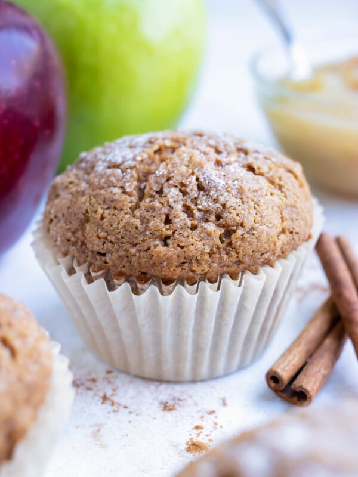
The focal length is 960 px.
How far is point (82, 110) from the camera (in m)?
0.32
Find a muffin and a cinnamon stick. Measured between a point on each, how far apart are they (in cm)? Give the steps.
Muffin: pixel (177, 250), depth ≈ 22.9 cm
Cinnamon stick: pixel (314, 349), depth ≈ 25.2 cm
Gap across the image ≈ 4.4 cm
Depth gap = 25.2 − 22.9 = 2.3 cm
Total distance = √(gap across the image² + depth gap²) = √(4.4² + 2.3²) = 5.0 cm
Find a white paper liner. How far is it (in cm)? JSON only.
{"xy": [175, 314], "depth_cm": 23.8}
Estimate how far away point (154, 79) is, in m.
0.32
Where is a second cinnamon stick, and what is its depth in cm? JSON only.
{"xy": [303, 346], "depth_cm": 25.0}
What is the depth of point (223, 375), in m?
0.25
